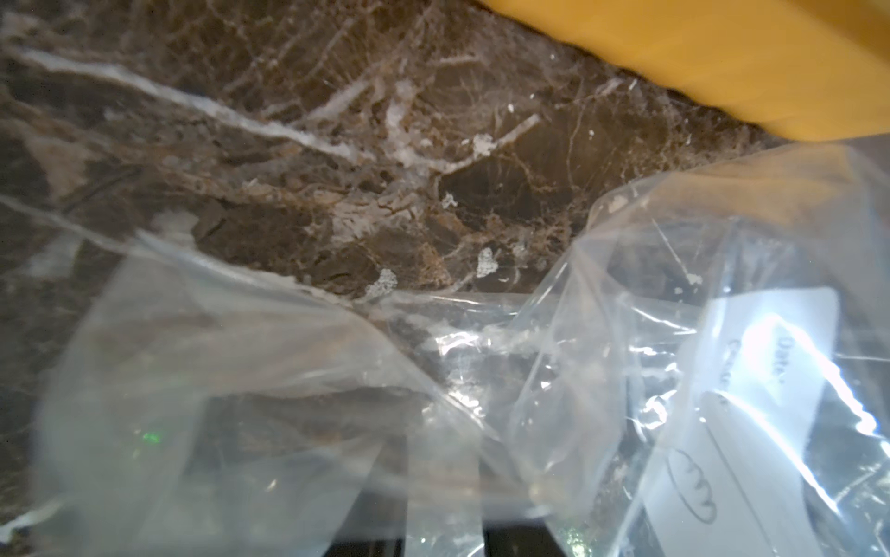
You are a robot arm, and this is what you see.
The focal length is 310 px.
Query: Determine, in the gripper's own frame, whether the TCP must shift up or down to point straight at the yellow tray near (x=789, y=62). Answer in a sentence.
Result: You'd move up.
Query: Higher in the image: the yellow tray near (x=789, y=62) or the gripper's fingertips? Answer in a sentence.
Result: The yellow tray near (x=789, y=62) is higher in the image.
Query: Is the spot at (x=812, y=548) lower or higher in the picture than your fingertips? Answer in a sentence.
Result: In the picture, the spot at (x=812, y=548) appears lower than the fingertips.
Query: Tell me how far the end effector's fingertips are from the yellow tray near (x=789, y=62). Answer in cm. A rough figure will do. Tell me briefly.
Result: 14 cm, roughly.
